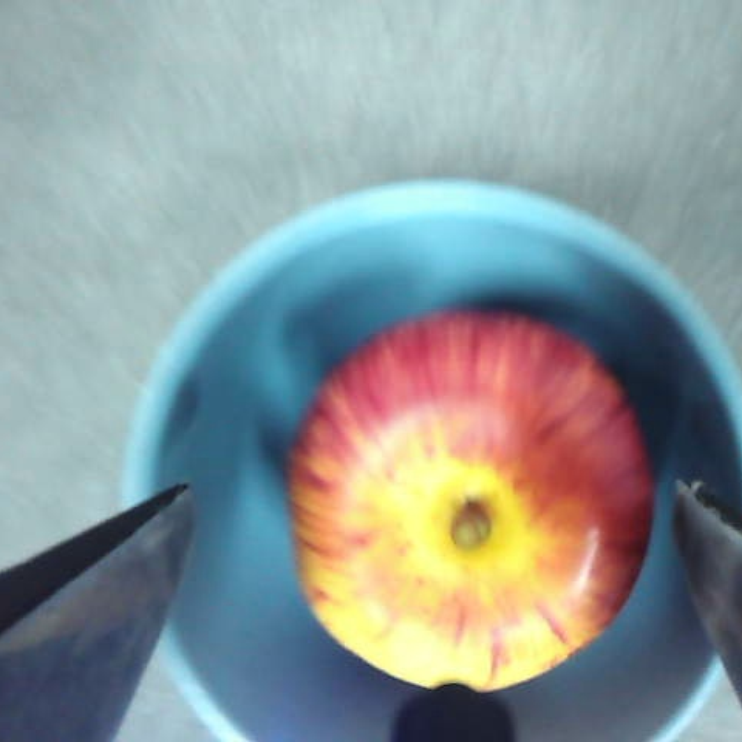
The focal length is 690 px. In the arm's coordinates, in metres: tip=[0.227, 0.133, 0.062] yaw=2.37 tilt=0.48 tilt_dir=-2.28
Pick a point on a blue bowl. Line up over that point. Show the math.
Blue bowl: at (231, 325)
Going straight down, the gripper lands at: (442, 503)
Error right in the picture ≈ -0.044 m
Error up in the picture ≈ 0.035 m
Picture right, in the arm's axes = (cos(yaw), sin(yaw)) = (cos(2.37), sin(2.37)) = (-0.717, 0.697)
Picture up, in the arm's axes = (-sin(yaw), cos(yaw)) = (-0.697, -0.717)
Move = error right × picture right + error up × picture up = -0.044 × (-0.717, 0.697) + 0.035 × (-0.697, -0.717) = (0.007, -0.056) m
Goal = tip + move = (0.227, 0.133) + (0.007, -0.056) = (0.234, 0.077) m
Distance to move = √(0.007² + (-0.056)²) = 0.056 m
Lined up before the move (within 0.02 m)? 0.056 ≥ 0.02, so no
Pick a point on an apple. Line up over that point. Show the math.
Apple: at (470, 498)
Going straight down, the gripper lands at: (442, 503)
Error right in the picture ≈ 0.005 m
Error up in the picture ≈ 0.002 m
Picture right, in the arm's axes = (cos(yaw), sin(yaw)) = (cos(2.37), sin(2.37)) = (-0.717, 0.697)
Picture up, in the arm's axes = (-sin(yaw), cos(yaw)) = (-0.697, -0.717)
Move = error right × picture right + error up × picture up = 0.005 × (-0.717, 0.697) + 0.002 × (-0.697, -0.717) = (-0.005, 0.002) m
Goal = tip + move = (0.227, 0.133) + (-0.005, 0.002) = (0.222, 0.135) m
Distance to move = √((-0.005)² + 0.002²) = 0.005 m
Lined up before the move (within 0.02 m)? 0.005 < 0.02, so yes
